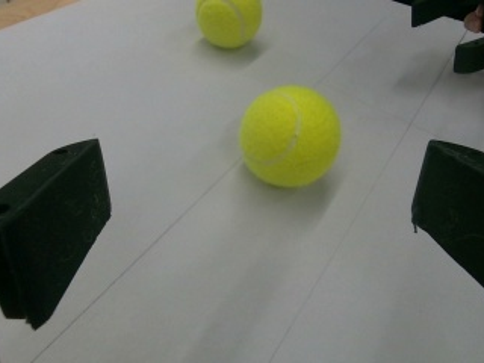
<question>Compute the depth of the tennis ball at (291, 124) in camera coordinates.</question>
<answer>18.9 centimetres.</answer>
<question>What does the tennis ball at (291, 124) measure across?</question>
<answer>6.1 centimetres.</answer>
